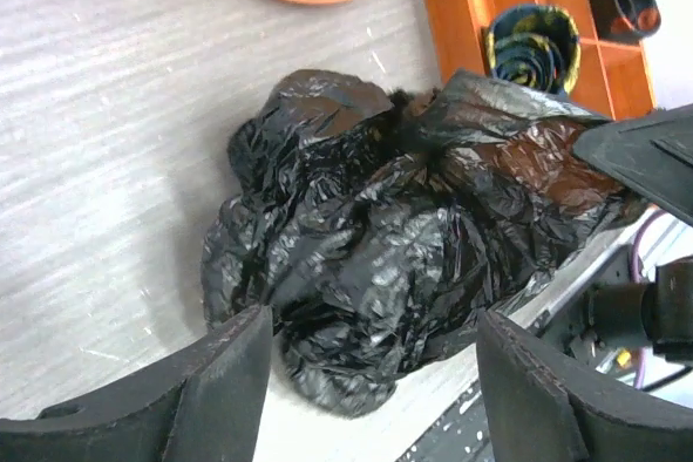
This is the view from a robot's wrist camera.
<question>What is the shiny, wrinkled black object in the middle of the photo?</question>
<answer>It is a black plastic bag.</answer>
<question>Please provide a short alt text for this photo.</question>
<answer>A robotic gripper is positioned around a crumpled black plastic bag on a pale surface, with an orange compartmented holder nearby.</answer>
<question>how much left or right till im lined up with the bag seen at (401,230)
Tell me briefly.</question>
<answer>Roughly 1.2 centimetres to the right for the bag seen at (401,230).</answer>
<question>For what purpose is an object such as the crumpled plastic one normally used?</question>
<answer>Holding rubbish or other items</answer>
